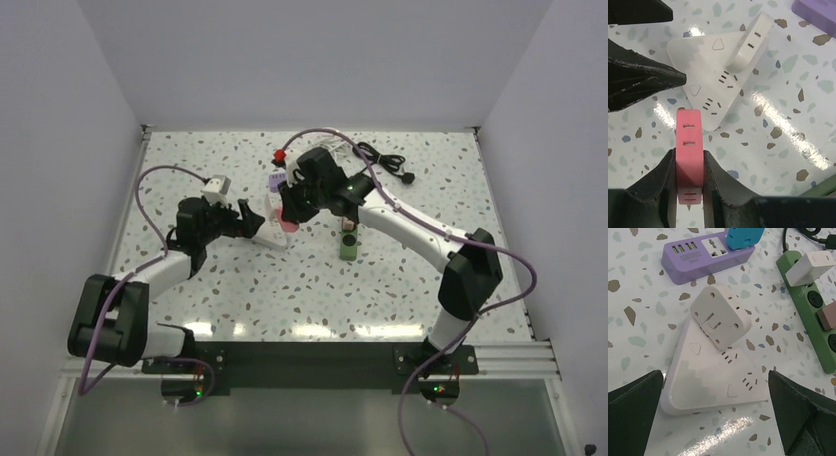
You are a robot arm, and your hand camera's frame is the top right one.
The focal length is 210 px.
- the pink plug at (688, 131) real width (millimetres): 16
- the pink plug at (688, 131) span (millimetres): 63
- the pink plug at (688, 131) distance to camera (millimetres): 129
